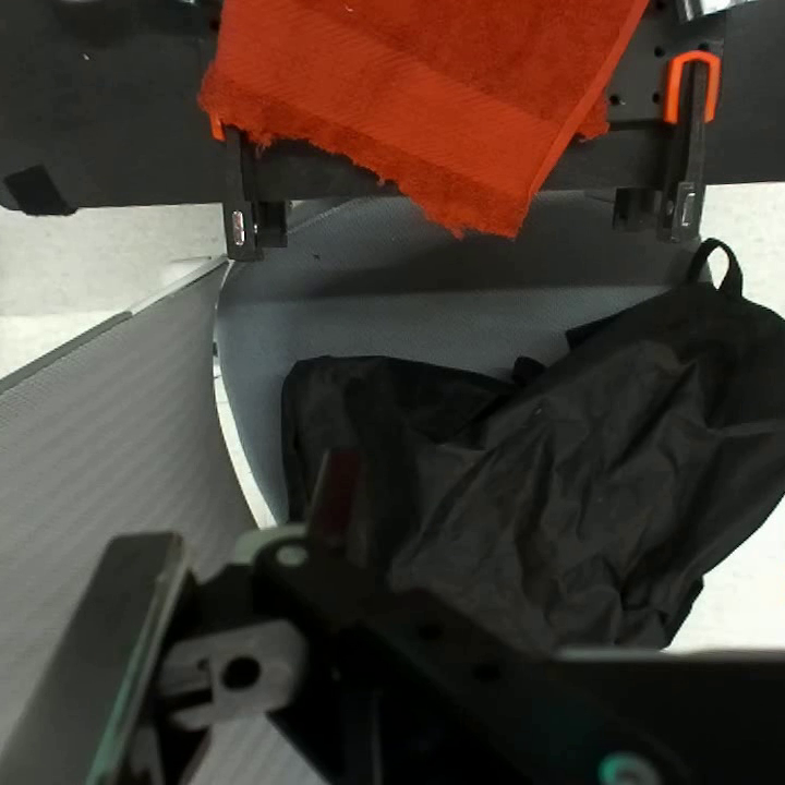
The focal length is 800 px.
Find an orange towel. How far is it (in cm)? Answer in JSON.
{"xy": [437, 88], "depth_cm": 45.9}
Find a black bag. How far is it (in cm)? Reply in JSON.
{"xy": [563, 488], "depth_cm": 63.1}
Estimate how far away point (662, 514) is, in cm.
63.7
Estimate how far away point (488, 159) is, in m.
0.480
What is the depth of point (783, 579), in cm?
144.2
